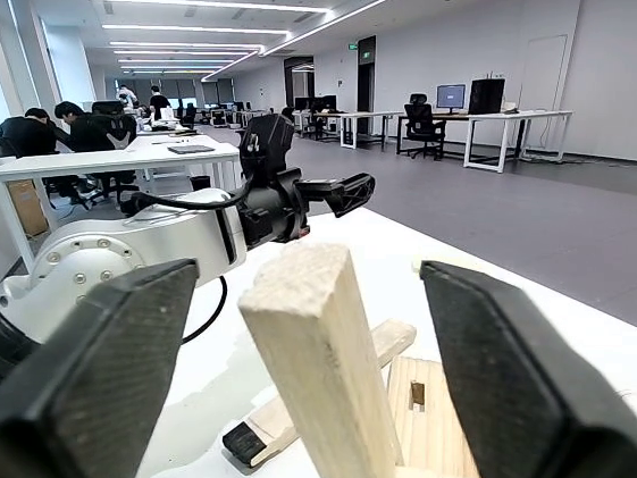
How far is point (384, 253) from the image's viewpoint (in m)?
0.656

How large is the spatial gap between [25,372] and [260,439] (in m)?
0.266

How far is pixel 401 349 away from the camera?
390 mm

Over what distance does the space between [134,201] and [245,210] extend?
0.074 m

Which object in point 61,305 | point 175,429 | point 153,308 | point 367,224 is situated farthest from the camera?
point 367,224

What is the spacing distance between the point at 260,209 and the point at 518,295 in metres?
0.216

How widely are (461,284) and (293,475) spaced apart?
0.257 metres

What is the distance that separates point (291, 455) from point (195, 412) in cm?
10.2

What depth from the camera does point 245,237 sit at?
0.853 ft

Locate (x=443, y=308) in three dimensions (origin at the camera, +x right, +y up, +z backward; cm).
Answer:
(3.2, -1.8, -9.0)

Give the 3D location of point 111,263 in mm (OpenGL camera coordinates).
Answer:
(-121, -15, -200)

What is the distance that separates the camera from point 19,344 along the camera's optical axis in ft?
0.627

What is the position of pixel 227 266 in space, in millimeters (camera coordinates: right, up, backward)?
(-66, -20, -248)

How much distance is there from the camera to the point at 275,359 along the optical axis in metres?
0.090

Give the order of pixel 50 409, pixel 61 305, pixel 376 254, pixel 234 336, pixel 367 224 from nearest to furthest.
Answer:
pixel 50 409, pixel 61 305, pixel 234 336, pixel 376 254, pixel 367 224

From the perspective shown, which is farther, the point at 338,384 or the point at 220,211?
the point at 220,211

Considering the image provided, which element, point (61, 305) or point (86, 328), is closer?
point (86, 328)

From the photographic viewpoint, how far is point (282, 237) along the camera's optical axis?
0.304 metres

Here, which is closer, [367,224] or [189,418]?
[189,418]

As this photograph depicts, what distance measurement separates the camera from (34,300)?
19.2 centimetres

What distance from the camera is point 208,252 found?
0.237m

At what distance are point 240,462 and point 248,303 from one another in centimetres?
25.4

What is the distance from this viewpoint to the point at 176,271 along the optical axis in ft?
0.282
